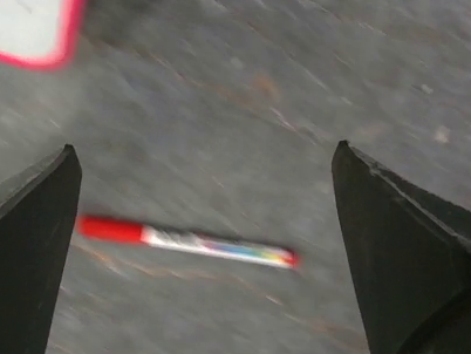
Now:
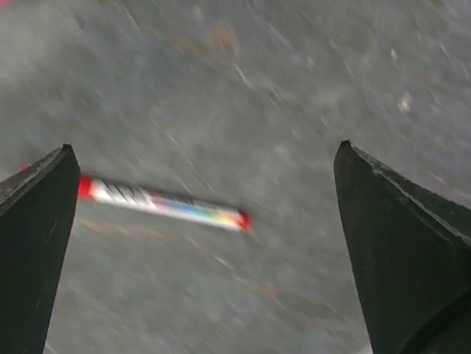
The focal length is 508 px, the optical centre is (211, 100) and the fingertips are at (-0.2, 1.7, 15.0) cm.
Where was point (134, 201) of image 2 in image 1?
[185, 244]
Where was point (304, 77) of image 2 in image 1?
[341, 117]
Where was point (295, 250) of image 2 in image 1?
[344, 285]
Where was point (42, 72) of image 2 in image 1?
[95, 127]
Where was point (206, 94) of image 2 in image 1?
[248, 138]
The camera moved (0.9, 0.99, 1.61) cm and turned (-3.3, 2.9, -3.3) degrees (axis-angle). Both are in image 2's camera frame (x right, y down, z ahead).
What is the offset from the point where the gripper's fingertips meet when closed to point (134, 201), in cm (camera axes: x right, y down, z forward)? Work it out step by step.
In image 1: (185, 244)
Lens distortion: small
Without the rotation = (185, 244) rotated by (3.3, -2.9, 3.3) degrees = (152, 211)
Shift in x = 152 − 134 = 18 px
Pixels from centre = 152 − 211 = -59 px
Depth = (focal length × move right − pixels from centre × move ahead) ÷ shift = (508 × 0.9 − (-59) × 1.61) ÷ 18 = (457.2 − (-94.99)) ÷ 18 = 552.19 ÷ 18 = 30.7 cm
Right of the camera = (x − centre x) × depth ÷ focal length = (134 − 211) × 30.7 ÷ 508 = -4.7 cm
Down from the camera = (y − centre y) × depth ÷ focal length = (201 − 100) × 30.7 ÷ 508 = 6.1 cm
From the fingertips = (right, down, depth) − fingertips = (-4.7, 6.1, 30.7) − (-0.2, 1.7, 15.0) = (-4.5, 4.4, 15.7) cm
Would closing now pinch that exact spot? no
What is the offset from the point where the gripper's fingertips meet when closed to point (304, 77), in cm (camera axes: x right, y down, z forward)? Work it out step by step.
In image 1: (341, 117)
Lens distortion: small
Without the rotation = (341, 117) rotated by (3.3, -2.9, 3.3) degrees = (314, 94)
Shift in y = 94 − 77 = 17 px
Pixels from centre = 94 − 100 = -6 px
Depth = (focal length × move down − pixels from centre × move ahead) ÷ shift = (508 × 0.99 − (-6) × 1.61) ÷ 17 = (502.92 − (-9.66)) ÷ 17 = 512.58 ÷ 17 = 30.2 cm
Right of the camera = (x − centre x) × depth ÷ focal length = (304 − 211) × 30.2 ÷ 508 = 5.5 cm
Down from the camera = (y − centre y) × depth ÷ focal length = (77 − 100) × 30.2 ÷ 508 = -1.4 cm
From the fingertips = (right, down, depth) − fingertips = (5.5, -1.4, 30.2) − (-0.2, 1.7, 15.0) = (5.7, -3.1, 15.2) cm
Would closing now pinch that exact spot? no
